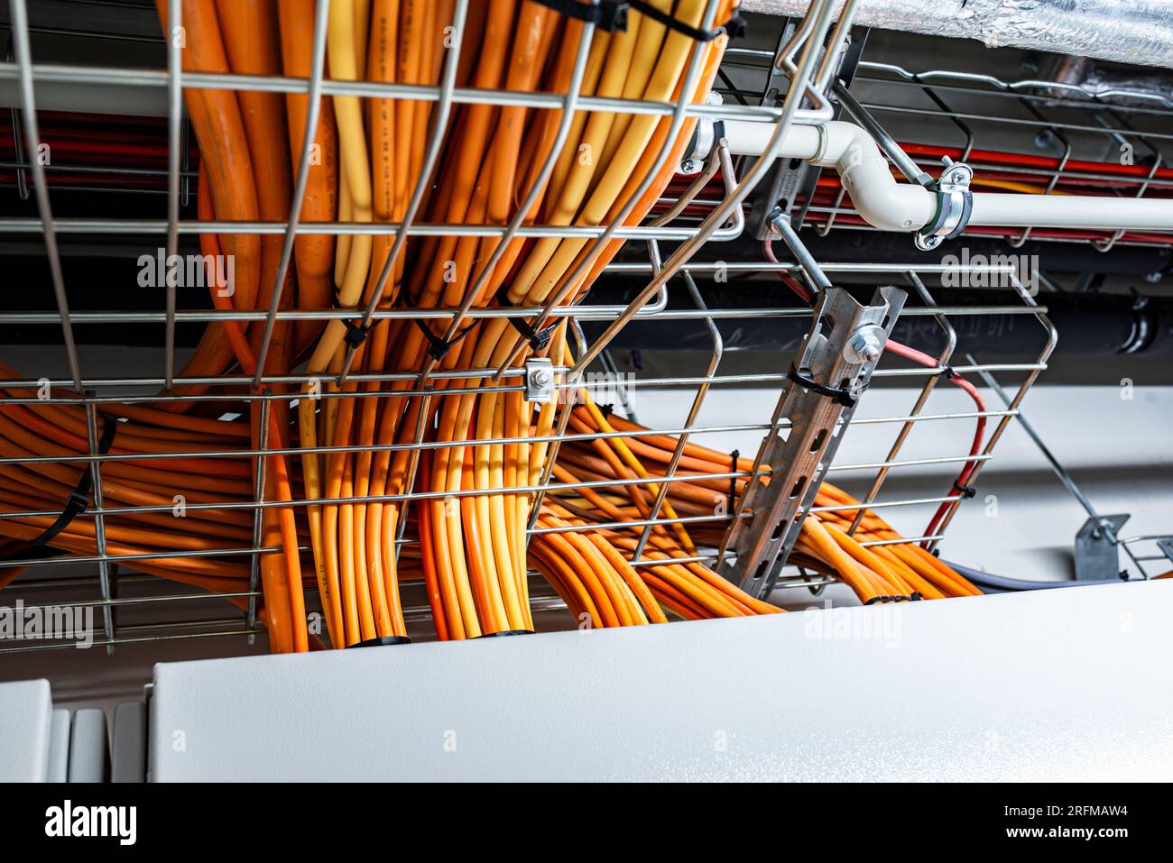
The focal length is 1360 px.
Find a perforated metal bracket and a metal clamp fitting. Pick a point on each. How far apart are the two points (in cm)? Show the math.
Perforated metal bracket: at (808, 432), depth ≈ 96.1 cm
Metal clamp fitting: at (948, 206), depth ≈ 84.0 cm
Gap in the image plane ≈ 15.6 cm
Depth gap = 96.1 - 84.0 = 12.1 cm
Total distance = √(gap in the image plane² + depth gap²) = √(15.6² + 12.1²) = 19.7 cm
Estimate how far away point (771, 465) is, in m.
1.008
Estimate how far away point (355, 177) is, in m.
0.688
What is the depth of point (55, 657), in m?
0.995
